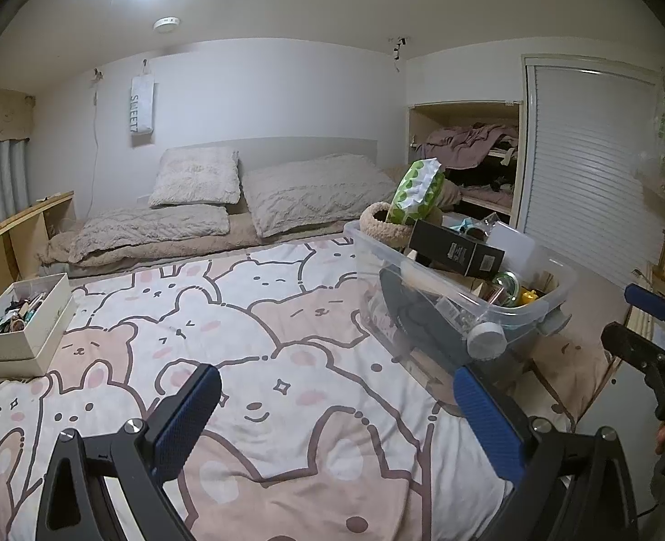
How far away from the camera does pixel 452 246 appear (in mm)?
321

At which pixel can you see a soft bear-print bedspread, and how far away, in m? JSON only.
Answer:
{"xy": [229, 338], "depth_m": 0.513}

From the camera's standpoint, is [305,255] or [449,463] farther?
[305,255]

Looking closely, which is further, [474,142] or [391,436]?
[474,142]

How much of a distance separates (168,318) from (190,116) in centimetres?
102.8

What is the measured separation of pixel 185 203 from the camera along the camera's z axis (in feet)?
3.245

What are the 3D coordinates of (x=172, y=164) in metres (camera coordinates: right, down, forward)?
(-0.680, -0.462, 0.996)

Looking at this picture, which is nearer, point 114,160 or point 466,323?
point 466,323

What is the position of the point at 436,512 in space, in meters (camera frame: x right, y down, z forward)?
(0.116, 0.264, 0.205)

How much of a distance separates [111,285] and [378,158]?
1493 millimetres

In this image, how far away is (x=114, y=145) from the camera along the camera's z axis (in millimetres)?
939

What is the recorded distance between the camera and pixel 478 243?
29.9 centimetres

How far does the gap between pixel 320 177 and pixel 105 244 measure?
914mm

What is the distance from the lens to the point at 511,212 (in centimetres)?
103.9

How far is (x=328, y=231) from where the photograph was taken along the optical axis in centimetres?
109.4

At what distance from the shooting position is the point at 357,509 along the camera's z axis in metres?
0.218

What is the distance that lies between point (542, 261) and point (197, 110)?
142.5cm

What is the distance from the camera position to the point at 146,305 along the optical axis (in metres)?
0.615
